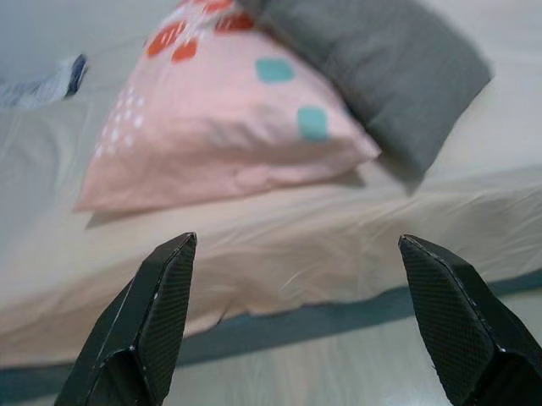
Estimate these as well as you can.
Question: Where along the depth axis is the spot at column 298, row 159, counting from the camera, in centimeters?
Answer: 44.5 cm.

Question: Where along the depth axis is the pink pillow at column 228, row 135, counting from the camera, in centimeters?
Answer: 44.2 cm.

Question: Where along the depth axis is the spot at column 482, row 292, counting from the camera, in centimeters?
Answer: 7.8 cm.

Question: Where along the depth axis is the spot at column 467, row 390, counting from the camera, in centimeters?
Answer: 7.5 cm.

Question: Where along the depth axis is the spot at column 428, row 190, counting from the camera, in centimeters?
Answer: 44.9 cm.

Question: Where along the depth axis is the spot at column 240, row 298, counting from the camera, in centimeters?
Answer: 54.9 cm.

